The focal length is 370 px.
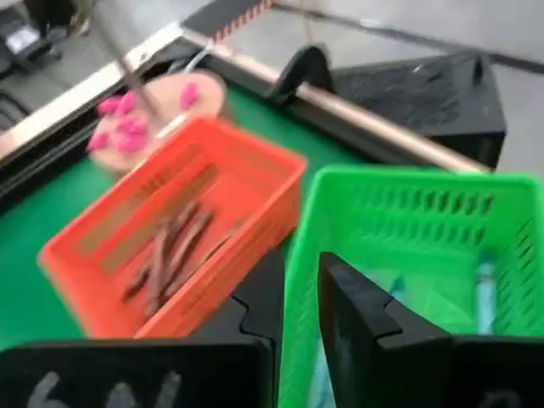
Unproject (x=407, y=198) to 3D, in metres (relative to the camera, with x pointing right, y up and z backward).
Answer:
(0.077, 0.003, -0.210)

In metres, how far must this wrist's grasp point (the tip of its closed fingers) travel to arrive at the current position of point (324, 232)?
0.113

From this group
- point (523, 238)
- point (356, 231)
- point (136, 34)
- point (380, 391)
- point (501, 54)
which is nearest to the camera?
point (380, 391)

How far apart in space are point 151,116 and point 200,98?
4.9cm

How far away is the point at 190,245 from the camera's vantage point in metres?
0.272

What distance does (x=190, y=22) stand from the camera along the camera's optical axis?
2525mm

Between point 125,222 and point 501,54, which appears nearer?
point 125,222

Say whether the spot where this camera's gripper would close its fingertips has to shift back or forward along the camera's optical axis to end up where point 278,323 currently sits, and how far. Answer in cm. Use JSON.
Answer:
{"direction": "back", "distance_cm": 4.5}

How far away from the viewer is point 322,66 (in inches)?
14.05

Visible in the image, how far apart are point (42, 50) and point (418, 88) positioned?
3.072 metres

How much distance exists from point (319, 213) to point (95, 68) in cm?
267.1

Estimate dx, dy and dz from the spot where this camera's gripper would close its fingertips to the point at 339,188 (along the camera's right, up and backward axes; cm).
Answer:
(3.2, 2.8, -10.8)

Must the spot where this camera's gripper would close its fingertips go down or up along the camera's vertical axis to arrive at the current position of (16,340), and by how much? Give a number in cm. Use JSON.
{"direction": "down", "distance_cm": 8.6}

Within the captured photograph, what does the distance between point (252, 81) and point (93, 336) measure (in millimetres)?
276

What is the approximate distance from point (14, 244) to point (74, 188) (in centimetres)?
7.4

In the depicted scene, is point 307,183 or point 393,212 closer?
point 393,212

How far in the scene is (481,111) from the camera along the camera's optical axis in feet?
2.130

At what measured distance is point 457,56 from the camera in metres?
0.729

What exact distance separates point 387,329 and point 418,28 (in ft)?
6.996

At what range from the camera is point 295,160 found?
22.7cm

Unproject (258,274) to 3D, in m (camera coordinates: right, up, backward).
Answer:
(-0.003, -0.016, -0.085)

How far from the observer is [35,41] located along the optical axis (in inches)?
108.81

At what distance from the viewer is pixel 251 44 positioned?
225.1 centimetres

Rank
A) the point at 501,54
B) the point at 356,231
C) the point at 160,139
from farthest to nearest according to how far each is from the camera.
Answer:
1. the point at 501,54
2. the point at 160,139
3. the point at 356,231

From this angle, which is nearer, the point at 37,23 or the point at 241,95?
the point at 241,95

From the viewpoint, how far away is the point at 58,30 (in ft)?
9.622

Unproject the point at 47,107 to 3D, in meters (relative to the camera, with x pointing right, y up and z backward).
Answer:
(-0.312, 0.135, -0.499)
